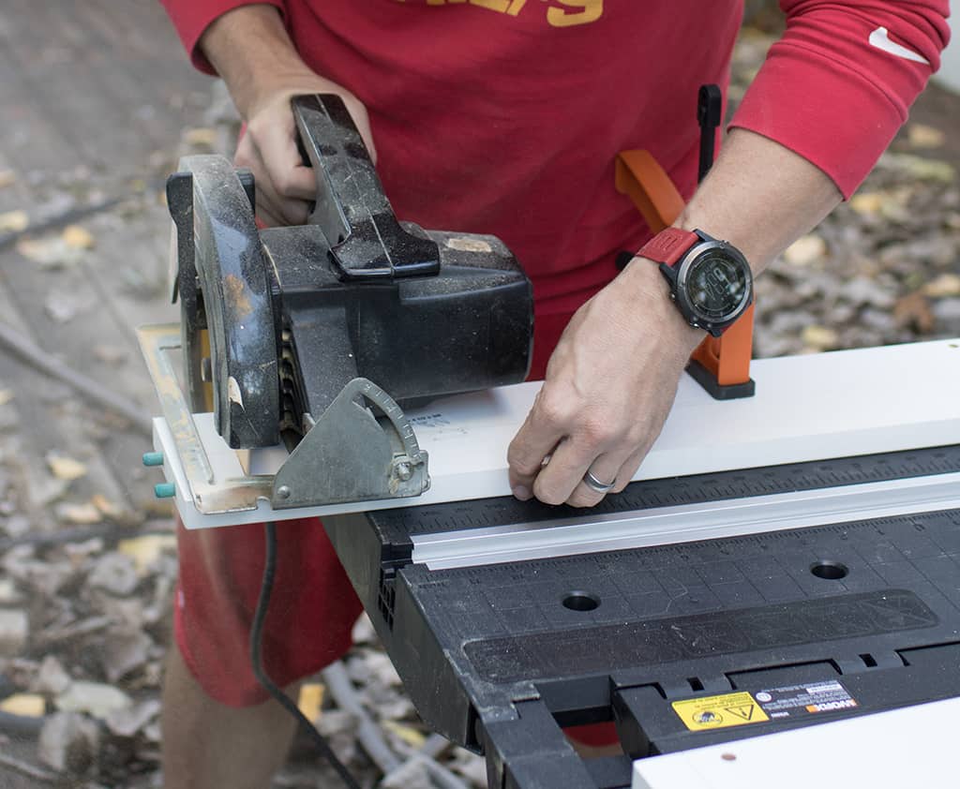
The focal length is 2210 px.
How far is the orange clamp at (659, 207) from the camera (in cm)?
139.1
